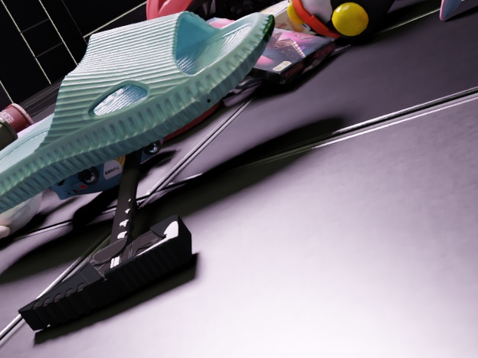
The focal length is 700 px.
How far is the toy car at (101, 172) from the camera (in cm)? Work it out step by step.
Endpoints: (51, 189), (162, 145)
Physical size ≈ 9.9 cm
Apparent size = √((162 − 51)² + (189 − 145)²) = 119 px
Distance = focal length × physical size / apparent size = 700 × 9.9 / 119 = 58.2 cm
